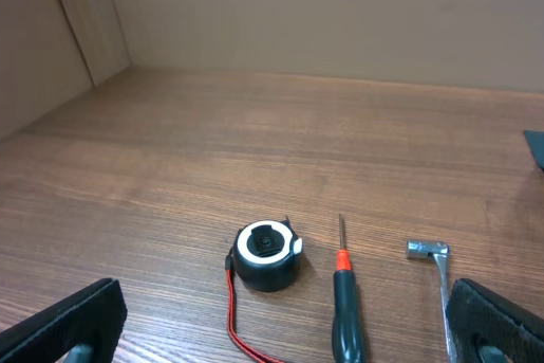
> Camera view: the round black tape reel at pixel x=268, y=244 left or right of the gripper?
Easy: left.
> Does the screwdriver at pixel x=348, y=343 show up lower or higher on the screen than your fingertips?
In the photo, the screwdriver at pixel x=348, y=343 appears lower than the fingertips.
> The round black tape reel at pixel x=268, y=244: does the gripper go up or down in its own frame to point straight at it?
Shift down.
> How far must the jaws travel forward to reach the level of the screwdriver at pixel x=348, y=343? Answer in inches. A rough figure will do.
About 3 in along the axis.
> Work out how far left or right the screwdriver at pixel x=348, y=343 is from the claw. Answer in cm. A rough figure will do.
4 cm to the right, more or less.
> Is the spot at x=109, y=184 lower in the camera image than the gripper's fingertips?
No.
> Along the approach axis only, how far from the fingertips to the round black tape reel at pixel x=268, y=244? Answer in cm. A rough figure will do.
Approximately 15 cm.
